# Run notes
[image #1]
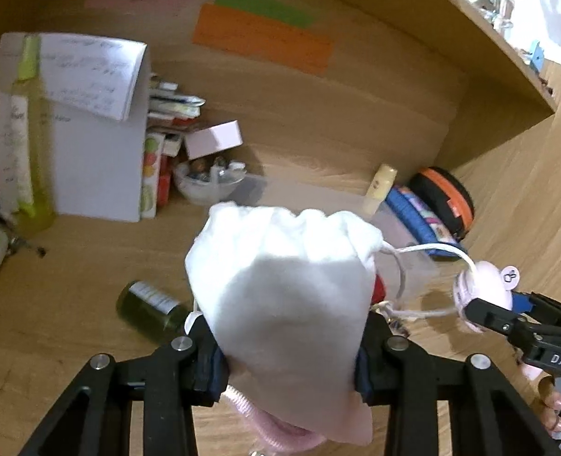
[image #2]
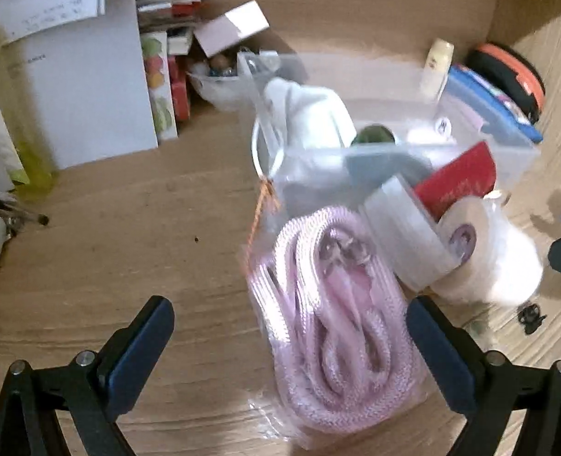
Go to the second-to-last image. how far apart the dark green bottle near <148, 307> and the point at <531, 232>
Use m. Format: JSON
{"answer_m": 0.534}
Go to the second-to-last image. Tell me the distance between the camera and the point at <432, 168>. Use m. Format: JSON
{"answer_m": 0.501}
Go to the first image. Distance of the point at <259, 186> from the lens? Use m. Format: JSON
{"answer_m": 0.351}
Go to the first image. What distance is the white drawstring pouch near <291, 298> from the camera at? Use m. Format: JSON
{"answer_m": 0.077}
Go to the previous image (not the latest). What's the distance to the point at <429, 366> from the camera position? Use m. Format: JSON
{"answer_m": 0.065}
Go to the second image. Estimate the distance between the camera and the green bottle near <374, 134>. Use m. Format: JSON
{"answer_m": 0.177}
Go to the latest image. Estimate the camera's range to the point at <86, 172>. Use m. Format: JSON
{"answer_m": 0.227}
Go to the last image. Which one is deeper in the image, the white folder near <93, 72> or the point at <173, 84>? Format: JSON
{"answer": "point at <173, 84>"}
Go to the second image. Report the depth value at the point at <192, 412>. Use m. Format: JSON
{"answer_m": 0.118}
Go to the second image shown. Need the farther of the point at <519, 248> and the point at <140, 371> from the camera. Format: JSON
{"answer": "point at <519, 248>"}
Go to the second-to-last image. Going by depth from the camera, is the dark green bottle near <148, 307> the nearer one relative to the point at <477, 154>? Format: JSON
{"answer": true}
